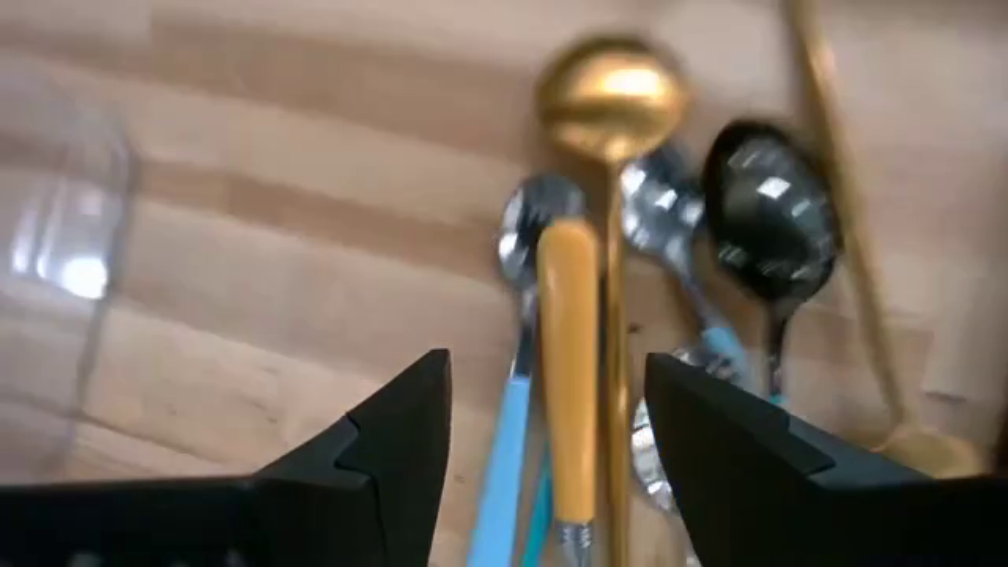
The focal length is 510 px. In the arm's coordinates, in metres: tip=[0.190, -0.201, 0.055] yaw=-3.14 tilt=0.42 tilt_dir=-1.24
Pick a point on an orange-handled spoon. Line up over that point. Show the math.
Orange-handled spoon: at (563, 315)
Spot straight below the gripper: (571, 344)
Error right in the picture ≈ -0.002 m
Error up in the picture ≈ 0.009 m
Picture right, in the arm's axes = (cos(yaw), sin(yaw)) = (cos(-3.14), sin(-3.14)) = (-1.000, -0.002)
Picture up, in the arm's axes = (-sin(yaw), cos(yaw)) = (0.002, -1.000)
Move = error right × picture right + error up × picture up = -0.002 × (-1.000, -0.002) + 0.009 × (0.002, -1.000) = (0.002, -0.009) m
New position = tip + move = (0.190, -0.201) + (0.002, -0.009) = (0.192, -0.210) m
Distance to move = √(0.002² + (-0.009)²) = 0.009 m
Already lined up (within 0.02 m)? 0.009 < 0.02, so yes
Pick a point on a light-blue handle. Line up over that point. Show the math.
Light-blue handle: at (507, 457)
Spot straight below the gripper: (571, 344)
Error right in the picture ≈ -0.022 m
Error up in the picture ≈ -0.040 m
Picture right, in the arm's axes = (cos(yaw), sin(yaw)) = (cos(-3.14), sin(-3.14)) = (-1.000, -0.002)
Picture up, in the arm's axes = (-sin(yaw), cos(yaw)) = (0.002, -1.000)
Move = error right × picture right + error up × picture up = -0.022 × (-1.000, -0.002) + (-0.040) × (0.002, -1.000) = (0.022, 0.040) m
New position = tip + move = (0.190, -0.201) + (0.022, 0.040) = (0.212, -0.161) m
Distance to move = √(0.022² + 0.040²) = 0.046 m
Already lined up (within 0.02 m)? 0.046 ≥ 0.02, so no
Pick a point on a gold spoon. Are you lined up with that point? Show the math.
Gold spoon: at (611, 95)
Spot straight below the gripper: (571, 344)
Error right in the picture ≈ 0.014 m
Error up in the picture ≈ 0.082 m
Picture right, in the arm's axes = (cos(yaw), sin(yaw)) = (cos(-3.14), sin(-3.14)) = (-1.000, -0.002)
Picture up, in the arm's axes = (-sin(yaw), cos(yaw)) = (0.002, -1.000)
Move = error right × picture right + error up × picture up = 0.014 × (-1.000, -0.002) + 0.082 × (0.002, -1.000) = (-0.014, -0.082) m
New position = tip + move = (0.190, -0.201) + (-0.014, -0.082) = (0.176, -0.283) m
Distance to move = √((-0.014)² + (-0.082)²) = 0.083 m
Lined up (within 0.02 m)? 0.083 ≥ 0.02, so no
